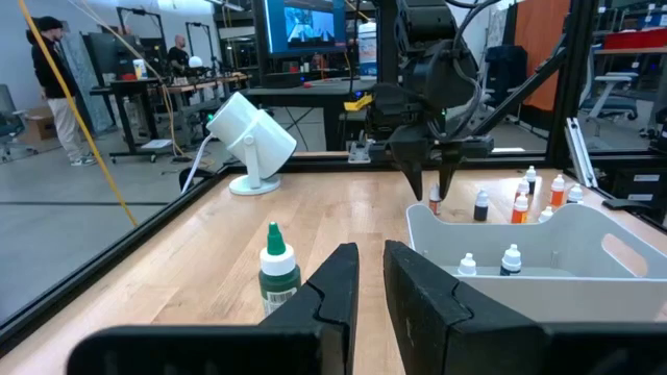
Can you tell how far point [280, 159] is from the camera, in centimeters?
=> About 58.4 centimeters.
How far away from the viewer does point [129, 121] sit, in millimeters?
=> About 3192 millimeters.
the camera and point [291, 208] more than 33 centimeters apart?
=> Yep.
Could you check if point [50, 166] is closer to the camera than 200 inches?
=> Yep.
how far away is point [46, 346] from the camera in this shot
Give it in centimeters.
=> About 29.1 centimeters.
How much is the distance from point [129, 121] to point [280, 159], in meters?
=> About 3.270 meters.
